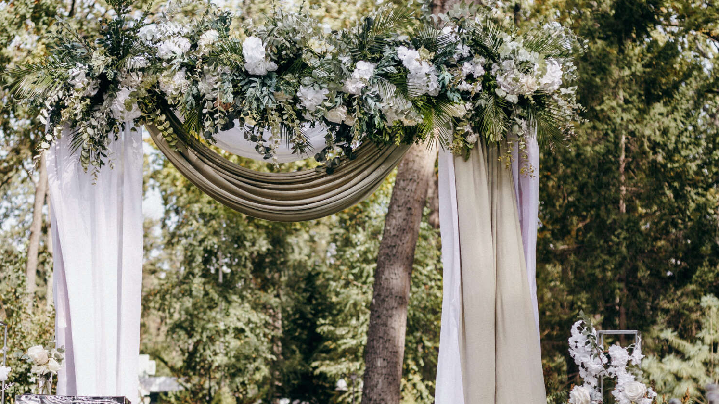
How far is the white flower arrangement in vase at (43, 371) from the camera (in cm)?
706.1
